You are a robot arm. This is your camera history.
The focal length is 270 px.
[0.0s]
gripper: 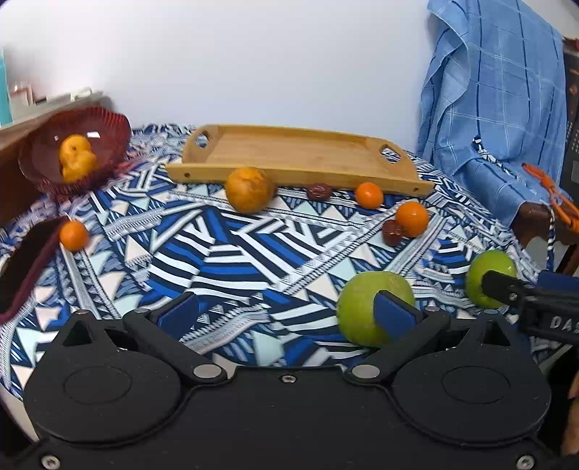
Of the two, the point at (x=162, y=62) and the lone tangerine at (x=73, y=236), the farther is the point at (x=162, y=62).
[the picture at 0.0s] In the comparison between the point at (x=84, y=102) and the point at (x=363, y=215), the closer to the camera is the point at (x=363, y=215).
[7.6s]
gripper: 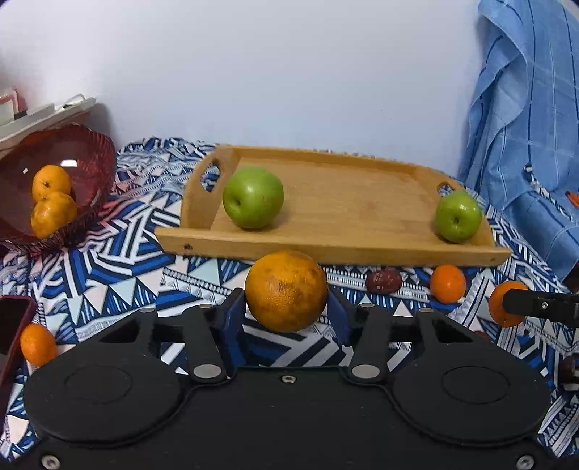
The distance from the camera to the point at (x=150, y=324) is 8.0 cm.
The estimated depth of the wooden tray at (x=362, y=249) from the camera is 22.5 cm.
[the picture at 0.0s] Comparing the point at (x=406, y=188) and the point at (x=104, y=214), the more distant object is the point at (x=406, y=188).
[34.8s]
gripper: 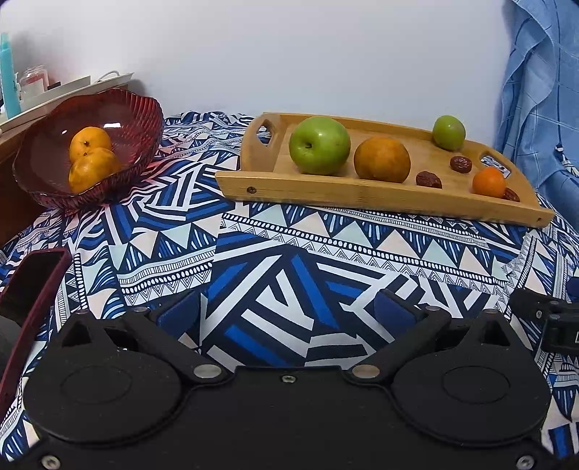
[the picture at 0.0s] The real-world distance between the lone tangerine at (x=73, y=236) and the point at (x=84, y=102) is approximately 51.2 cm.
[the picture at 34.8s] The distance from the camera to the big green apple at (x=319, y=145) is 22.4 cm.
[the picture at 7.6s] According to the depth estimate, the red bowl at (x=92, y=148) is 30.1 cm from the camera.
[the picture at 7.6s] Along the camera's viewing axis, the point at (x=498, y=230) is 34.6 cm out.
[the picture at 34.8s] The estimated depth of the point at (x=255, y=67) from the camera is 51.7 cm.
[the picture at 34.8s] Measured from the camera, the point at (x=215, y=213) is 22.3 cm away.
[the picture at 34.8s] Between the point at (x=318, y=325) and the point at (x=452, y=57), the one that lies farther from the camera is the point at (x=452, y=57).
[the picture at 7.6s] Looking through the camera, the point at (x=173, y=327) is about 8.7 cm away.
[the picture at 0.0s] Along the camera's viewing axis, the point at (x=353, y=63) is 62.2 cm out.
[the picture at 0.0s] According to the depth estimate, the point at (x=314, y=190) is 32.0 cm from the camera.
